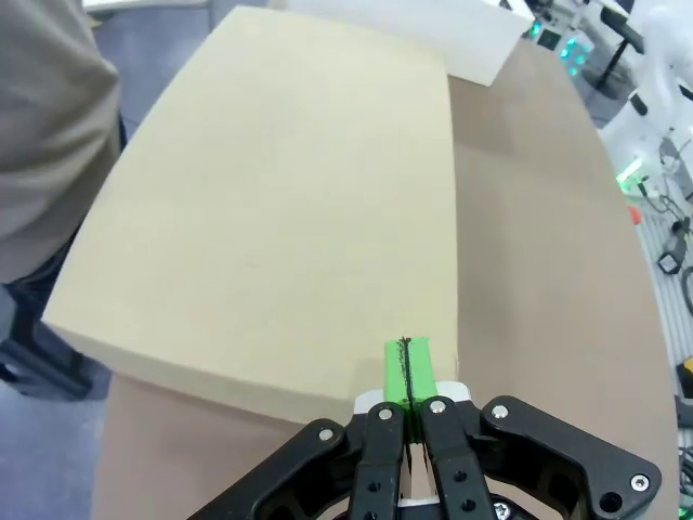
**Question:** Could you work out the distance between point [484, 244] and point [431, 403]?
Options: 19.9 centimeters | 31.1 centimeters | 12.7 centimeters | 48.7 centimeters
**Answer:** 31.1 centimeters

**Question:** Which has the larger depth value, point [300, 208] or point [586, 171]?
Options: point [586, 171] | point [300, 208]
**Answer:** point [586, 171]

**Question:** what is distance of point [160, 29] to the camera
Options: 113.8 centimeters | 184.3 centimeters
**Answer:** 184.3 centimeters

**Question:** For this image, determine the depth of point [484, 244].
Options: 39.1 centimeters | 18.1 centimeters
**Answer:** 39.1 centimeters

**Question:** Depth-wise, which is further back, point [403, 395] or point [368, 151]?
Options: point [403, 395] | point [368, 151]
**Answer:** point [368, 151]

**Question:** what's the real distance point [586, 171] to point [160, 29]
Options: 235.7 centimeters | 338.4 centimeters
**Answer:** 235.7 centimeters

